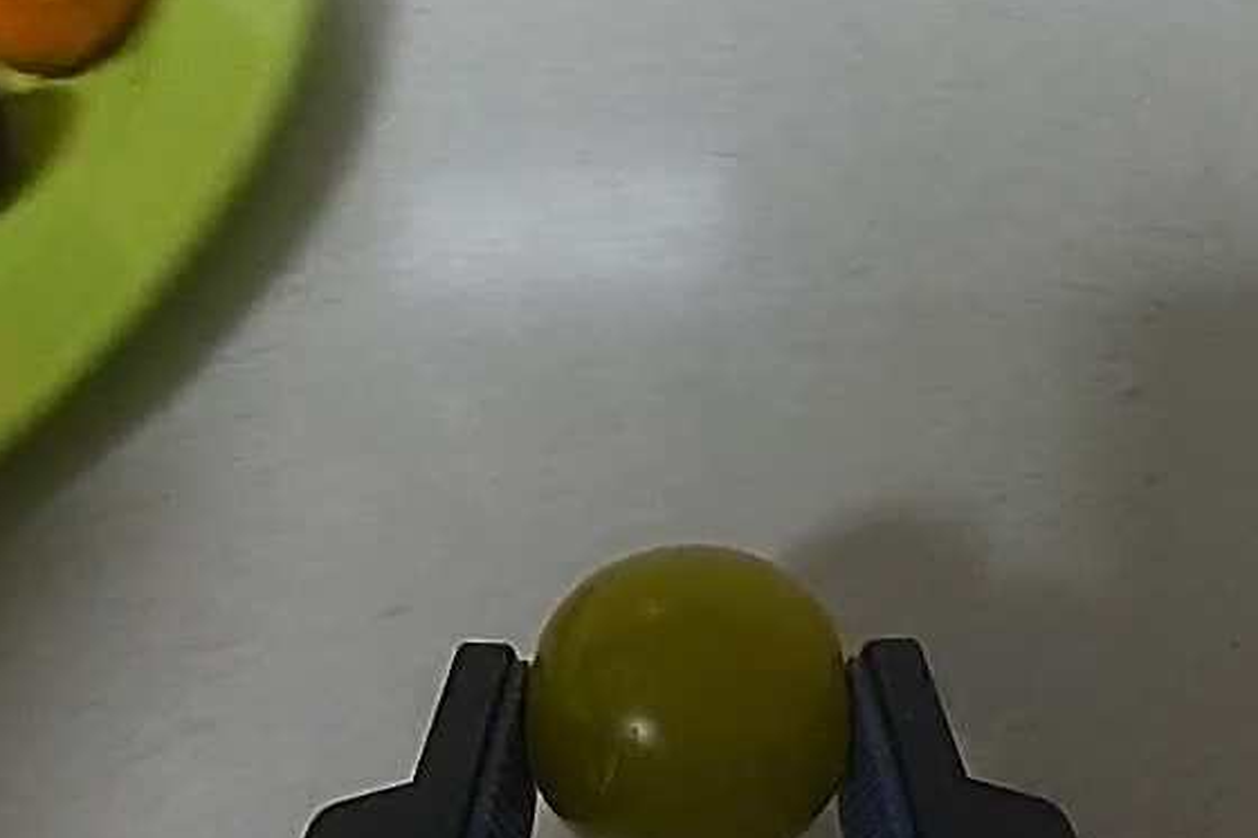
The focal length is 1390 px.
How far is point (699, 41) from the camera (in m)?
0.234
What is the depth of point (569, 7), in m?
0.244
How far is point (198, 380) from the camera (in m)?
0.200
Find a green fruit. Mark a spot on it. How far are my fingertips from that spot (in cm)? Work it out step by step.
Where the fingertips would meet: pixel (695, 691), depth ≈ 12.9 cm
Green fruit: pixel (684, 686), depth ≈ 10.4 cm
Forward = object depth − fingertip depth = 10.4 − 12.9 = -2.5 cm
Right of the fingertips ≈ -0.1 cm
Down from the fingertips ≈ -0.7 cm
Total distance = √(forward² + right² + down²) = √((-2.5)² + (-0.1)² + (-0.7)²) = 2.6 cm
